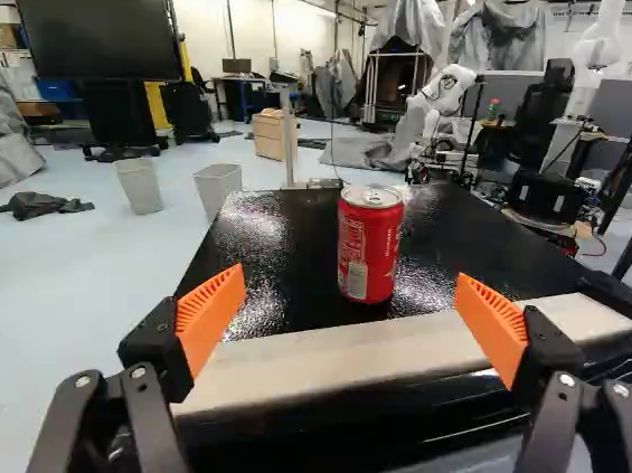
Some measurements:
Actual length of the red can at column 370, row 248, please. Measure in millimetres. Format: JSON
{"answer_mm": 112}
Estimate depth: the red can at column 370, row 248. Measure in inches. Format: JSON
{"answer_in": 9}
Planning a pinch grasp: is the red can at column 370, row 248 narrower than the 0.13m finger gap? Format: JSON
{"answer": true}
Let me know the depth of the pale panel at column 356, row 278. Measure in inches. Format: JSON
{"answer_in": 10}
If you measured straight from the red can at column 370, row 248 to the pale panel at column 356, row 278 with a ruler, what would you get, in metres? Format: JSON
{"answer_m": 0.04}
